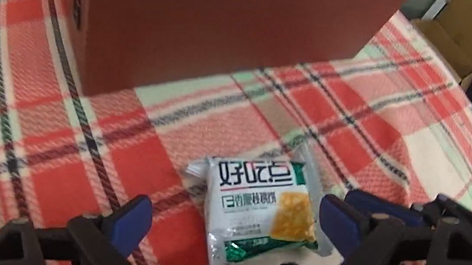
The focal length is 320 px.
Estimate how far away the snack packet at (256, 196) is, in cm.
16.7
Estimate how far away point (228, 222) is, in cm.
15.2
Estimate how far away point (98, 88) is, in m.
0.193
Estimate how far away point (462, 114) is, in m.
0.359
